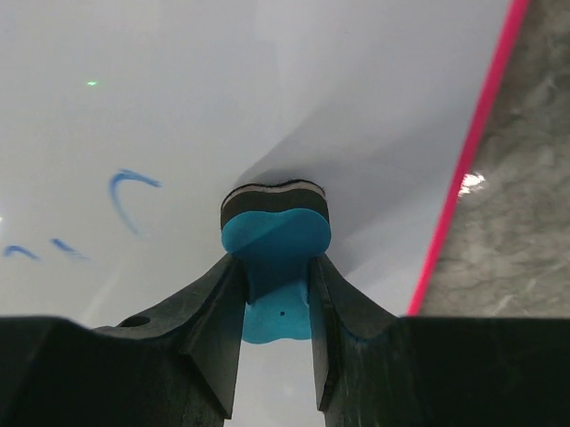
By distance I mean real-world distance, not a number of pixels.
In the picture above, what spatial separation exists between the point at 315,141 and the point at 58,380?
13.5cm

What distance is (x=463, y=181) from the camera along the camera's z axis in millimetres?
165

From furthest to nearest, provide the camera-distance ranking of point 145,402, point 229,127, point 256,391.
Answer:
point 256,391 > point 229,127 > point 145,402

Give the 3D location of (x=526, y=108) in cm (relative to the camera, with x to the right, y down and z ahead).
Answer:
(9.6, -4.1, 14.1)

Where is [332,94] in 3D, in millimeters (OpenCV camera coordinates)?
(19, -48, 145)

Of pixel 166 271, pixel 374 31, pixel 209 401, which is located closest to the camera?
pixel 209 401

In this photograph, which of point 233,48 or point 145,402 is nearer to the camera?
point 145,402

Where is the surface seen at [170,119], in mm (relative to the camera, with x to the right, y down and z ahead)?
(-49, -40, 156)

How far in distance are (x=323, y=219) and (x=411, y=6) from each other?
81mm

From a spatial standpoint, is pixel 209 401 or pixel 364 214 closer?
pixel 209 401

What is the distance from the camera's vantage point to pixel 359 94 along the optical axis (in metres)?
0.144

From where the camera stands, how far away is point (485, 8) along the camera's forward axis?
0.126m

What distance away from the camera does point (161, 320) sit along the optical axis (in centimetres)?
7.6

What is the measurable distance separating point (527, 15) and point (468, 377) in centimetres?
14.7

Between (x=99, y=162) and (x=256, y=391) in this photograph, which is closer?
(x=99, y=162)

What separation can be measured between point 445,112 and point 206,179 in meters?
0.107

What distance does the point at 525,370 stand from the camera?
3.1cm

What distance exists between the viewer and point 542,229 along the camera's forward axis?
15.9 cm

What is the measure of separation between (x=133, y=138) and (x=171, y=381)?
13.0 cm

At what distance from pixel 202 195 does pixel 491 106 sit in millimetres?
130

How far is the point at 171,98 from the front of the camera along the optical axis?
5.92 inches

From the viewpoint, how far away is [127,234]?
0.180m

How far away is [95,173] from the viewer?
0.554 ft
